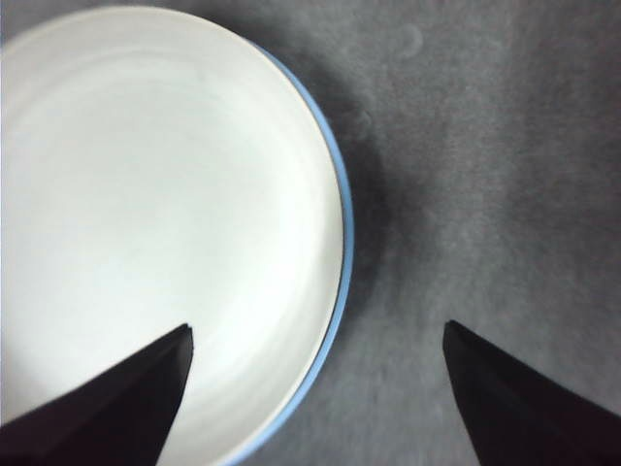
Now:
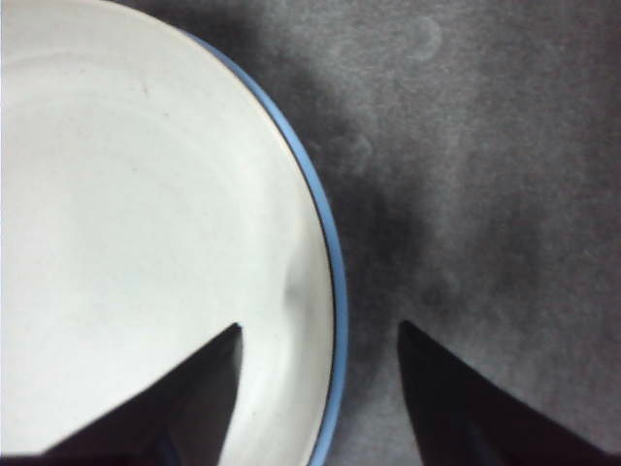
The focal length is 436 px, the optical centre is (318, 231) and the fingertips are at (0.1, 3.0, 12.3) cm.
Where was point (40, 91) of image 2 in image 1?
[120, 79]
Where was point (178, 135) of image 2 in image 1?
[227, 112]
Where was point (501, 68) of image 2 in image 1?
[465, 62]
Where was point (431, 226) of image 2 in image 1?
[414, 177]
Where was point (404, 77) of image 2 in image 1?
[395, 68]
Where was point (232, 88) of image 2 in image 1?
[276, 80]
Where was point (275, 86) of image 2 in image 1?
[298, 76]
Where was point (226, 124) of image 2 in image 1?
[268, 106]
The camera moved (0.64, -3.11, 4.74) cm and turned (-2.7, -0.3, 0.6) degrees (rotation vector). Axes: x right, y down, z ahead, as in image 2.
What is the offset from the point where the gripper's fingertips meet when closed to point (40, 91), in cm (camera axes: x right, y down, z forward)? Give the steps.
Match in image 1: (120, 79)
Lens distortion: small
Corrected for the turn = (120, 79) rotated by (2.7, 0.3, -0.6) degrees = (118, 58)
Parallax in x = 118 − 40 = 78 px
Pixels from centre = 118 − 318 = -200 px
Depth = (focal length × move right − pixels from centre × move ahead) / parallax = (436 × 0.64 − (-200) × 4.74) / 78 = (279.04 − (-948)) / 78 = 1227.04 / 78 = 15.7 cm
Right of the camera = (x − centre x) × depth / focal length = (40 − 318) × 15.7 / 436 = -10.0 cm
Down from the camera = (y − centre y) × depth / focal length = (91 − 231) × 15.7 / 436 = -5.0 cm
From the fingertips = (right, down, depth) − fingertips = (-10.0, -5.0, 15.7) − (0.1, 3.0, 12.3) = (-10.1, -8.0, 3.4) cm
Is that point where the fingertips would close? no
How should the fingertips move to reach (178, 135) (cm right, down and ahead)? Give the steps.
Match in image 1: (227, 112)
Lens distortion: small
Corrected for the turn = (227, 112) rotated by (2.7, 0.3, -0.6) degrees = (227, 91)
Parallax in x = 227 − 178 = 49 px
Pixels from centre = 227 − 318 = -91 px
Depth = (focal length × move right − pixels from centre × move ahead) / parallax = (436 × 0.64 − (-91) × 4.74) / 49 = (279.04 − (-431.34)) / 49 = 710.38 / 49 = 14.5 cm
Right of the camera = (x − centre x) × depth / focal length = (178 − 318) × 14.5 / 436 = -4.7 cm
Down from the camera = (y − centre y) × depth / focal length = (135 − 231) × 14.5 / 436 = -3.2 cm
From the fingertips = (right, down, depth) − fingertips = (-4.7, -3.2, 14.5) − (0.1, 3.0, 12.3) = (-4.8, -6.2, 2.2) cm
Is that point where the fingertips would close? no
